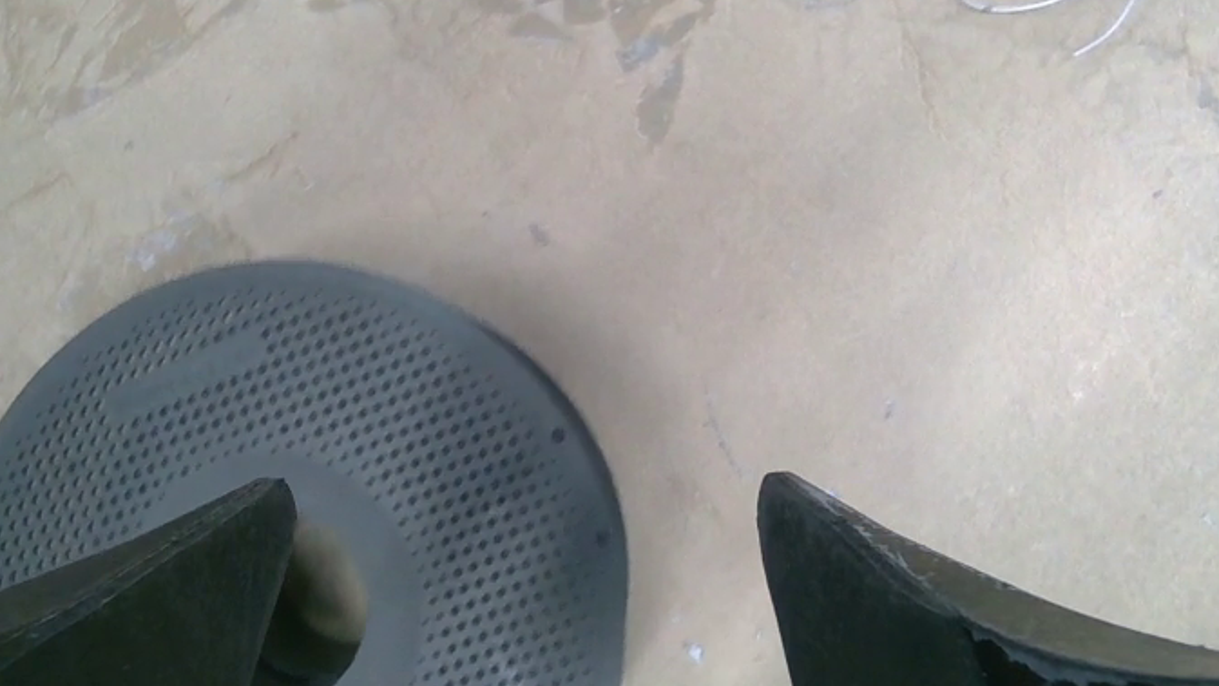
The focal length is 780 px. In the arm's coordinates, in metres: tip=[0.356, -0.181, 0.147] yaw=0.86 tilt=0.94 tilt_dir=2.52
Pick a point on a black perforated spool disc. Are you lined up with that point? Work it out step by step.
Black perforated spool disc: pixel (296, 371)
Going straight down, the gripper lands at: (565, 477)
Error right in the image: about -0.078 m
Error up in the image: about 0.029 m
Image right, in the arm's axes = (cos(yaw), sin(yaw)) = (cos(0.86), sin(0.86)) = (0.652, 0.758)
Image up, in the arm's axes = (-sin(yaw), cos(yaw)) = (-0.758, 0.652)
Move = error right * image right + error up * image up = -0.078 * (0.652, 0.758) + 0.029 * (-0.758, 0.652) = (-0.073, -0.040) m
New position = tip + move = (0.356, -0.181) + (-0.073, -0.040) = (0.283, -0.221) m
Distance to move = sqrt((-0.073)^2 + (-0.040)^2) = 0.083 m
Lined up (within 0.02 m)? 0.083 >= 0.02, so no
